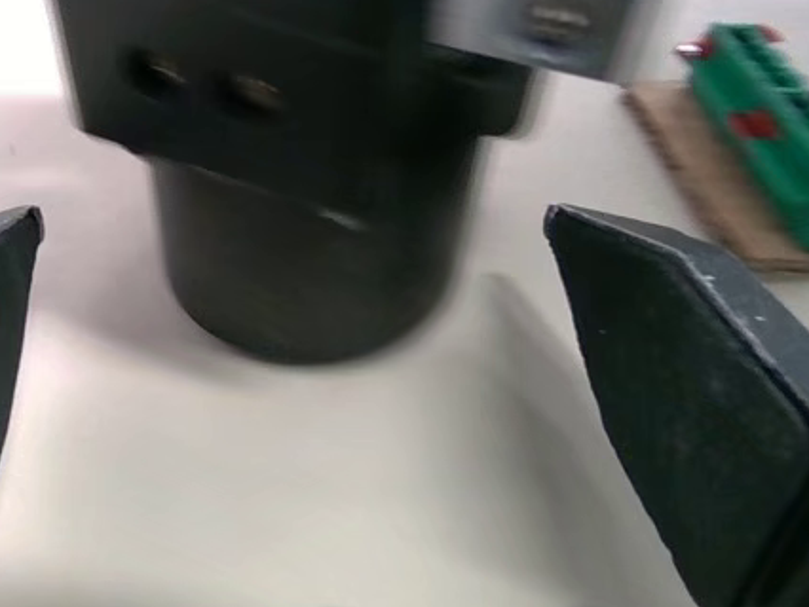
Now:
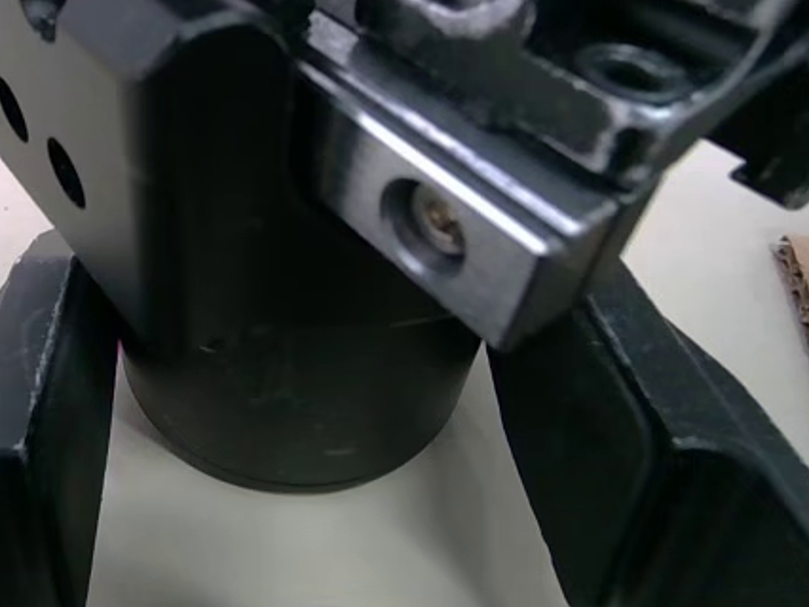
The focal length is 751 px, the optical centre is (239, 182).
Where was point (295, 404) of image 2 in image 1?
[347, 274]
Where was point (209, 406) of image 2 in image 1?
[276, 296]
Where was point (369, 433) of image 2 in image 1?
[407, 286]
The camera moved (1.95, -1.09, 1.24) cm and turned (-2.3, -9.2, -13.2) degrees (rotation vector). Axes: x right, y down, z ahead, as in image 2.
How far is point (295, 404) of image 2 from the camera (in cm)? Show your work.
In image 1: (347, 274)
Lens distortion: small
Without the rotation = (347, 274) rotated by (2.3, 9.2, 13.2) degrees = (451, 283)
Shift in x = 451 − 295 = 156 px
Pixels from centre = 451 − 239 = 212 px
Depth = (focal length × move right − pixels from centre × move ahead) ÷ shift = (751 × 1.95 − 212 × 1.24) ÷ 156 = (1464.45 − 262.88) ÷ 156 = 1201.57 ÷ 156 = 7.7 cm
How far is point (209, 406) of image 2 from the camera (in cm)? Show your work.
In image 1: (276, 296)
Lens distortion: small
Without the rotation = (276, 296) rotated by (2.3, 9.2, 13.2) degrees = (373, 287)
Shift in x = 373 − 209 = 164 px
Pixels from centre = 373 − 239 = 134 px
Depth = (focal length × move right − pixels from centre × move ahead) ÷ shift = (751 × 1.95 − 134 × 1.24) ÷ 164 = (1464.45 − 166.16) ÷ 164 = 1298.29 ÷ 164 = 7.9 cm
